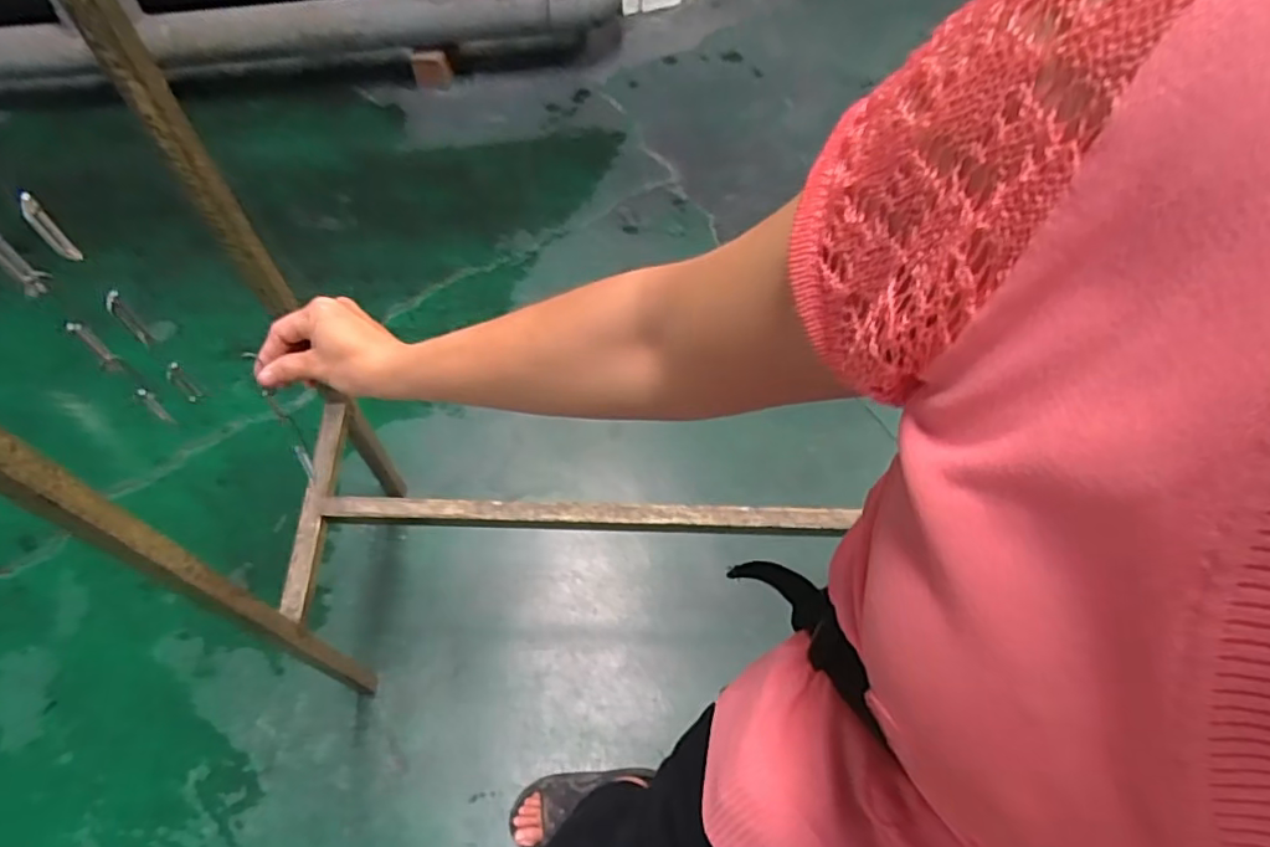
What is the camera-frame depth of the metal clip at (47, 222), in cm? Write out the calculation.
Opposite edges: (19, 193), (78, 263)
Real size parallel to the image plane ≈ 5.0 cm
Size in the image = sqrt((78 - 19)^2 + (263 - 193)^2) = 92 px
Focal length ≈ 700 px
Depth = focal length * real size / size in the image = 700 * 5.0 / 92 = 38.0 cm
